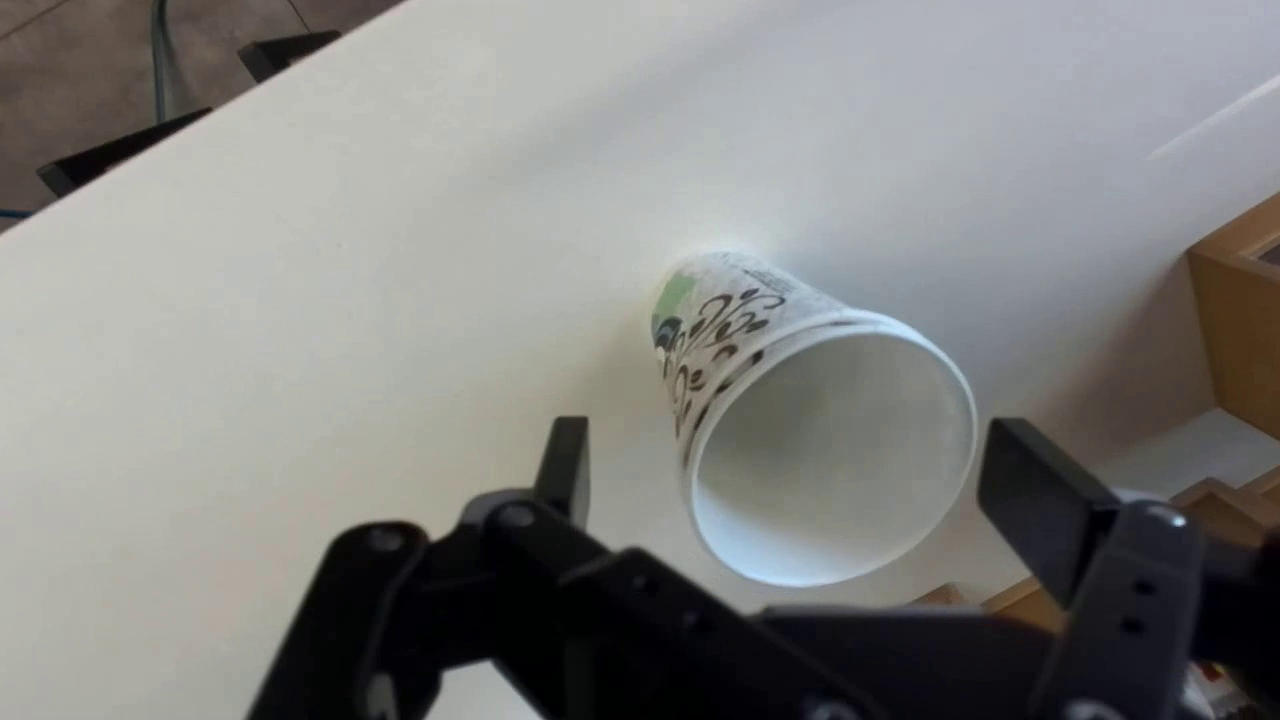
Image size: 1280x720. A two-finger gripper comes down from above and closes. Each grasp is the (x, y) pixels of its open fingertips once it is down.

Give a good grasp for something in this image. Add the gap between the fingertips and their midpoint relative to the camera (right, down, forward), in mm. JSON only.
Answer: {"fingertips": [[661, 468], [886, 297]], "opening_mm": 90, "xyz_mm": [40, 7, 235]}

